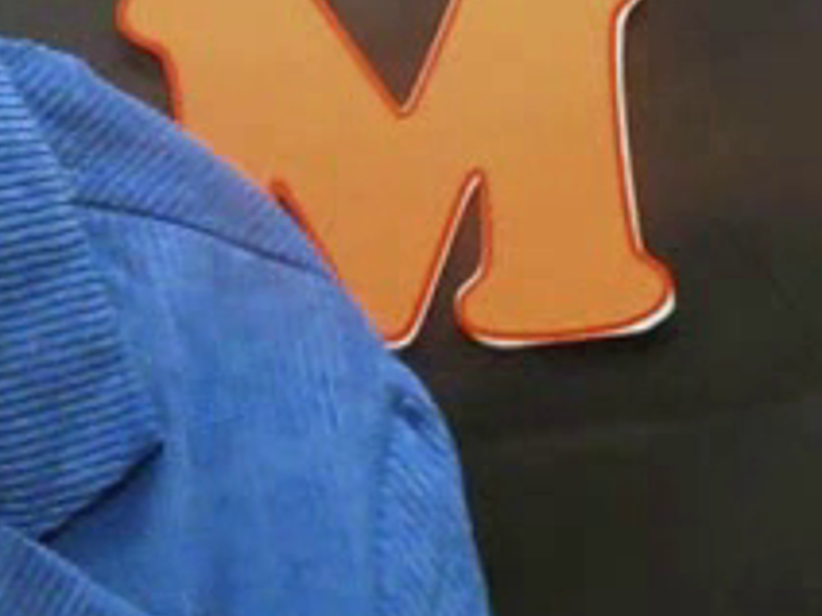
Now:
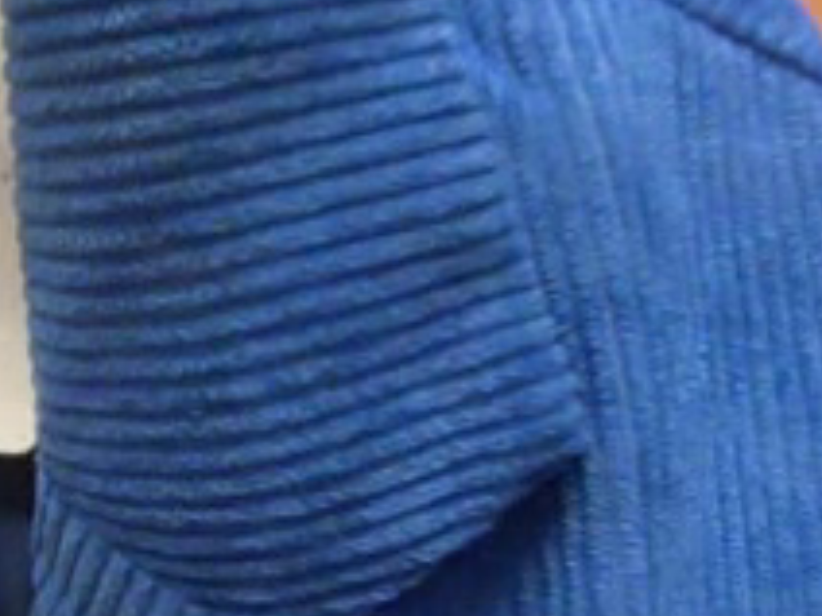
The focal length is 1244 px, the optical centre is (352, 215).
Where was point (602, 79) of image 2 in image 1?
[172, 274]
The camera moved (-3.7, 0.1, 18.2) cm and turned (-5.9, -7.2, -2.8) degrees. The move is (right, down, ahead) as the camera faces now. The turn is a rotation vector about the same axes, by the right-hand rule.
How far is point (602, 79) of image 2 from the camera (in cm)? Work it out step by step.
Match in image 1: (172, 274)
Lens distortion: too large to triangulate
Depth ≈ 14.7 cm
